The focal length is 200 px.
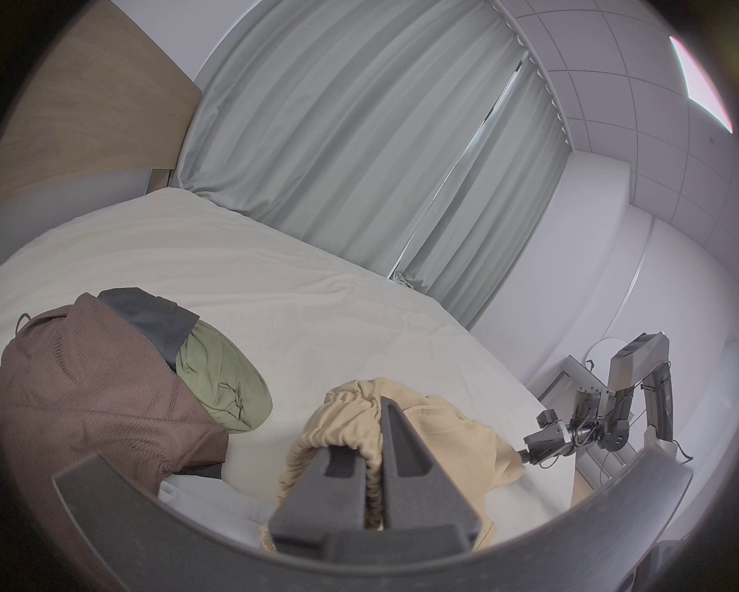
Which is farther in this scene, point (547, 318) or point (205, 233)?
point (547, 318)

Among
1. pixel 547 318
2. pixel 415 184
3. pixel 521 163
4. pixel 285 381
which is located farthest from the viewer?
pixel 547 318

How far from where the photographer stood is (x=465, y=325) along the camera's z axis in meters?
2.037

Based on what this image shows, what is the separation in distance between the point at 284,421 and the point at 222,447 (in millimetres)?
87

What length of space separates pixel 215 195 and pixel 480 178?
1.667 metres

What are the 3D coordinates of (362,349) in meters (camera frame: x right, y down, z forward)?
(-0.015, 0.123, 0.458)

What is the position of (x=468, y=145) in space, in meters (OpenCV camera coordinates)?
(0.692, -1.051, 1.094)

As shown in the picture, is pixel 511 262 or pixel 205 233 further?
pixel 511 262

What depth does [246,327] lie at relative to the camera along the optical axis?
12.27 inches

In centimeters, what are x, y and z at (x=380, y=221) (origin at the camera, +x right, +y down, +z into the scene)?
(6.7, -46.6, 118.9)

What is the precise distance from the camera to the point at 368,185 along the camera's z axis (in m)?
1.041

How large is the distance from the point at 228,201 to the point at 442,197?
1291 mm

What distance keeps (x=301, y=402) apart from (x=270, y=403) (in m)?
0.052

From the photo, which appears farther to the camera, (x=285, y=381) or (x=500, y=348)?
(x=500, y=348)

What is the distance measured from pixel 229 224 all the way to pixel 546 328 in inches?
101.25

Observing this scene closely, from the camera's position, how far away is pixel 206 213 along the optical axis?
0.614 metres

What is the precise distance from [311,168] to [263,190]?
28.1 cm

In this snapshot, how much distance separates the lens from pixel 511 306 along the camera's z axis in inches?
72.72

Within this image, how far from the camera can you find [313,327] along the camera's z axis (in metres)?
0.426

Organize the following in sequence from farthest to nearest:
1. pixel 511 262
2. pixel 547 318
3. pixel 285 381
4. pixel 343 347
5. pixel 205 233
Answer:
pixel 511 262
pixel 547 318
pixel 205 233
pixel 343 347
pixel 285 381

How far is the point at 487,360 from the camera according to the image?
0.930 m

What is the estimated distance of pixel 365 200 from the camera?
1088mm

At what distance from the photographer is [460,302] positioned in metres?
1.843
